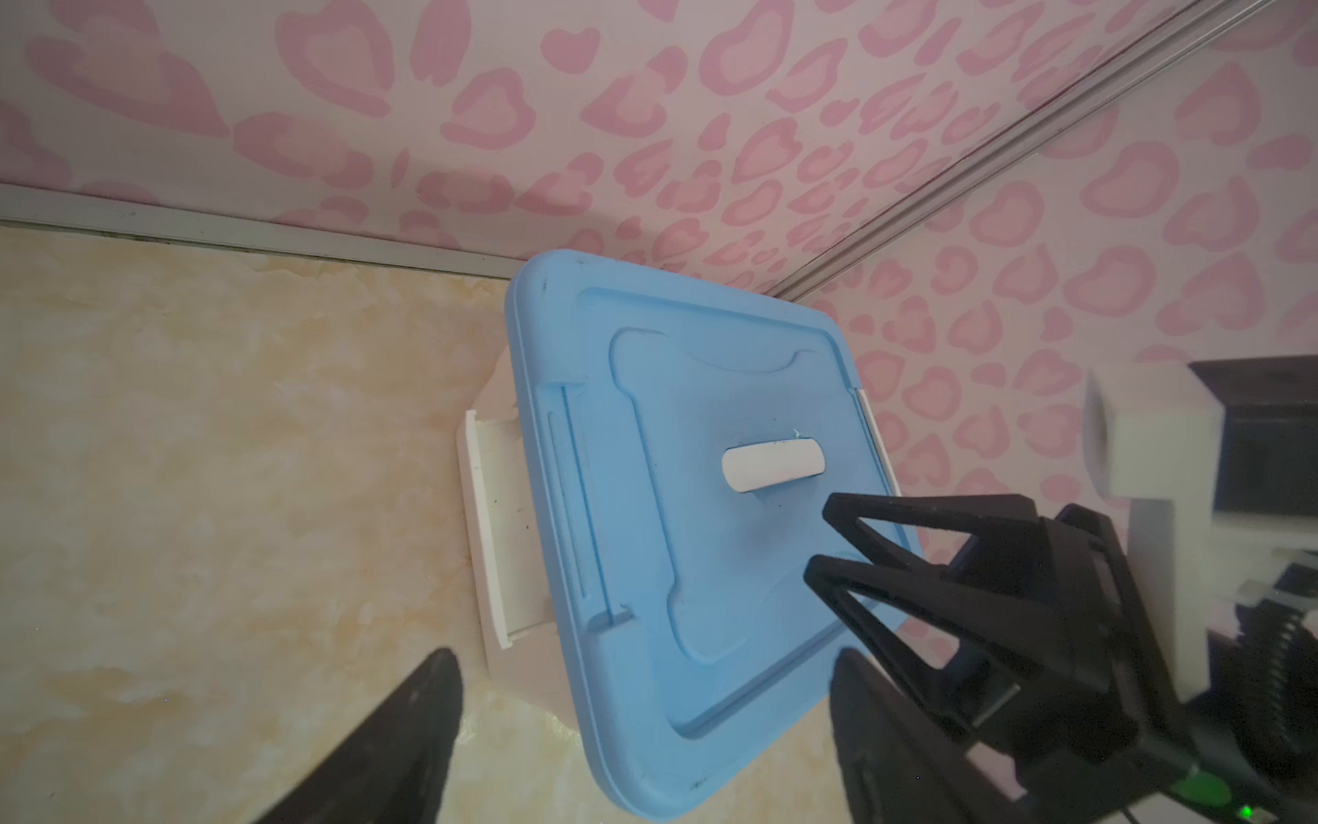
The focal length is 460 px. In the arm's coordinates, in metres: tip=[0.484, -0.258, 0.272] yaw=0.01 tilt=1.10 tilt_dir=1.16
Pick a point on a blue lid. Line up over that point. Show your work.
Blue lid: pixel (666, 370)
Where the gripper would land: (361, 679)
Offset right in the image ≈ 0.082 m
Offset up in the image ≈ 0.141 m
Image right, in the arm's axes = (cos(yaw), sin(yaw)) = (cos(0.01), sin(0.01)) = (1.000, 0.010)
Image up, in the arm's axes = (-sin(yaw), cos(yaw)) = (-0.010, 1.000)
Move = offset right × image right + offset up × image up = 0.082 × (1.000, 0.010) + 0.141 × (-0.010, 1.000) = (0.081, 0.142) m
Target = tip + move = (0.484, -0.258) + (0.081, 0.142) = (0.565, -0.116) m
Length of the move = √(0.081² + 0.142²) = 0.163 m
Lined up before the move (within 0.02 m)? 0.163 ≥ 0.02, so no
